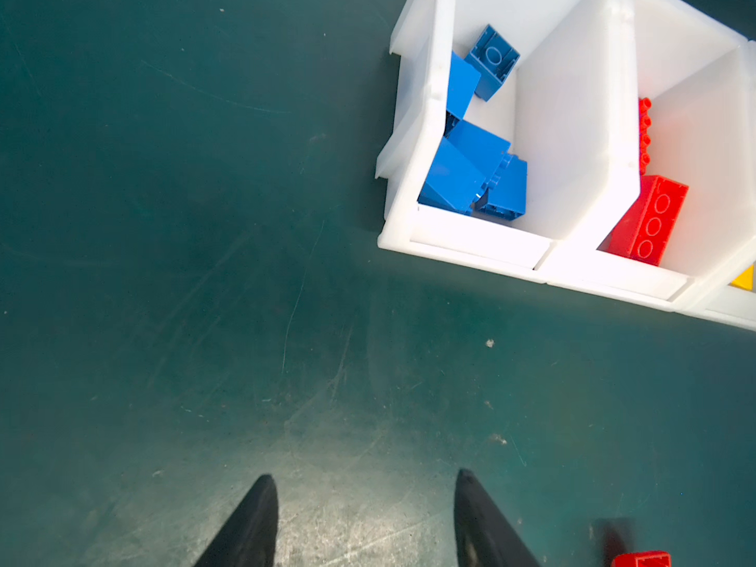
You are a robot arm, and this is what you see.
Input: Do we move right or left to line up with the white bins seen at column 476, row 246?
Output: Right
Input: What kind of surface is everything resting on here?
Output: Everything rests on a dark green surface with scratches and small marks.
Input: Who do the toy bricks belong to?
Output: I can't tell who owns the bricks from a photo.
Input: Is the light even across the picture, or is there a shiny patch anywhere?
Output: It isn't even, as there's a pale, shiny reflection near the bottom of the picture between the gripper's fingers.
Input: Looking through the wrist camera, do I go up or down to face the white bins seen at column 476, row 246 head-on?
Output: Up
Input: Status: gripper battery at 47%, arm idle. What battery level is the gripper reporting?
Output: The gripper's battery is reported at 47%.
